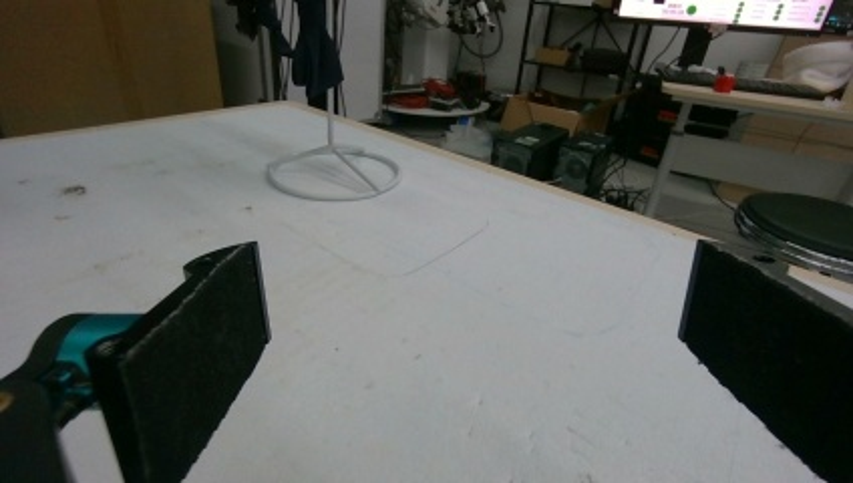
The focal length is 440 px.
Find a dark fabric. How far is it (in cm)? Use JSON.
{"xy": [318, 71], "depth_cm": 36.3}
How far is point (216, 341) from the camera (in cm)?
7.0
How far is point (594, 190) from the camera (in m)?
1.819
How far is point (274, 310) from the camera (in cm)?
26.5
